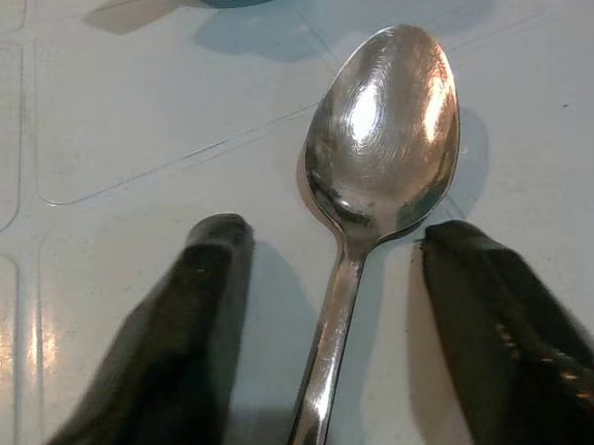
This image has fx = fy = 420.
Prompt: How much larger is the depth of point 138,60 than that of the spoon near 377,168?
Response: about 0.047 metres

Prompt: How much larger is the depth of point 271,41 than that of point 541,221?
Response: about 0.050 metres

Prompt: How much larger is the depth of point 143,22 than that of point 298,389?
Response: about 0.086 metres

Prompt: How far from the camera would you say point 474,177 is?
Response: about 0.121 metres

Prompt: What's the straight distance from point 194,235 over to the spoon near 377,168?
Response: about 0.050 metres

Prompt: Tell me the distance from the viewpoint to point 194,235.
Response: about 0.104 metres

